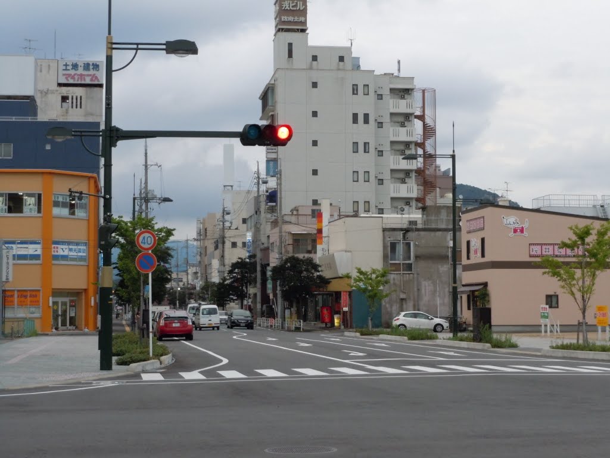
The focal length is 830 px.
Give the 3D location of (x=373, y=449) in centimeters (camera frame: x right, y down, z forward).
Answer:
(77, 248, 929)

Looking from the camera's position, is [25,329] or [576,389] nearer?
[576,389]

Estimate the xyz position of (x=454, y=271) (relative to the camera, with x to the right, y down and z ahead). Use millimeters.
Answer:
(7252, 2070, 40094)

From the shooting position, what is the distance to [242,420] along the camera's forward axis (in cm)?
1195

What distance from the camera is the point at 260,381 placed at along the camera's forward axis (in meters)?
18.7

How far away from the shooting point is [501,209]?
53.4 metres

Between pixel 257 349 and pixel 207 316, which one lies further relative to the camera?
pixel 207 316

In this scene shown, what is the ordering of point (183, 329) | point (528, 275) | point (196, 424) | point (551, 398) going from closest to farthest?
point (196, 424), point (551, 398), point (183, 329), point (528, 275)

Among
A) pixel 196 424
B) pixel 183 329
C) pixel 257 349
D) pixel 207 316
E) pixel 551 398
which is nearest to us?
pixel 196 424

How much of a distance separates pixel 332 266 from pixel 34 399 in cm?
5846

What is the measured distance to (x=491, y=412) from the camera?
12.5 metres

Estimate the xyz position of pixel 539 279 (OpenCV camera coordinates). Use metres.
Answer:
(15.06, 3.23, 53.00)

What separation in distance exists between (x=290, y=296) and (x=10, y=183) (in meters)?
25.5

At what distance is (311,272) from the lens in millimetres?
72250

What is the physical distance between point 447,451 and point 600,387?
8.69 metres

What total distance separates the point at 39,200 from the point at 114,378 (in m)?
43.9

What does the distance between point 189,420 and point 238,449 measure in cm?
271

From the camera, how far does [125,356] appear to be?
928 inches

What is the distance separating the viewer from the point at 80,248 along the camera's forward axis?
62844 millimetres

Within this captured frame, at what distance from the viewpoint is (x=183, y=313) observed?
46.8 meters

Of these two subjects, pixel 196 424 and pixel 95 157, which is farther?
pixel 95 157

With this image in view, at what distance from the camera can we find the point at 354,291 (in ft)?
228

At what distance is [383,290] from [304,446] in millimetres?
55027
